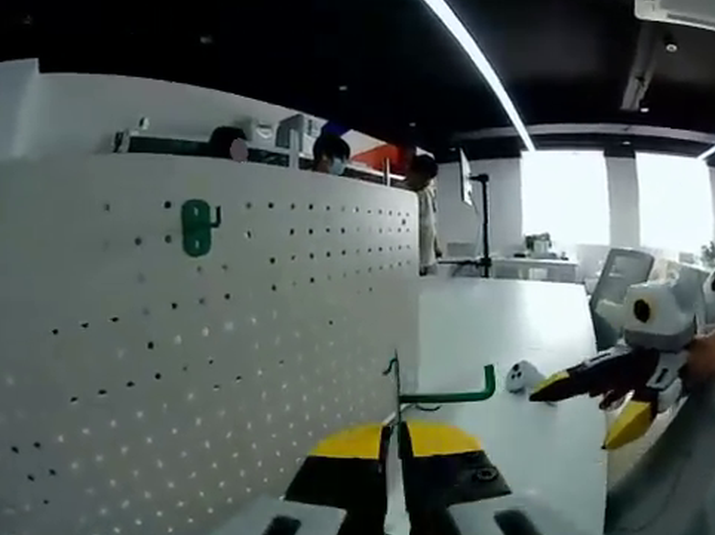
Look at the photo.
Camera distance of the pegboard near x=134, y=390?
approximately 7.1 in

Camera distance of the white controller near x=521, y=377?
approximately 20.1 in

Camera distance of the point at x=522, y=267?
approximately 124.7 in

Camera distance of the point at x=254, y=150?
approximately 97.9 in

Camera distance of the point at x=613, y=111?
approximately 120.9 in

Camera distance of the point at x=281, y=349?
approximately 11.9 in

